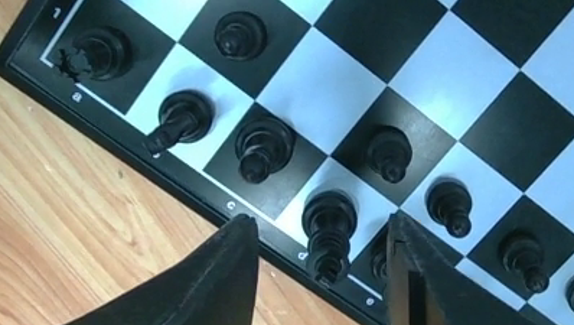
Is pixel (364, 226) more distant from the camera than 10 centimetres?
yes
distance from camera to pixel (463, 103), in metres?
0.205 metres
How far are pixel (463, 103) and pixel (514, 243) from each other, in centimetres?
5.4 centimetres
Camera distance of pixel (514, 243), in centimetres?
21.6 centimetres
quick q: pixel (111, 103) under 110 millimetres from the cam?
no
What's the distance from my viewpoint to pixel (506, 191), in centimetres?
21.4 centimetres
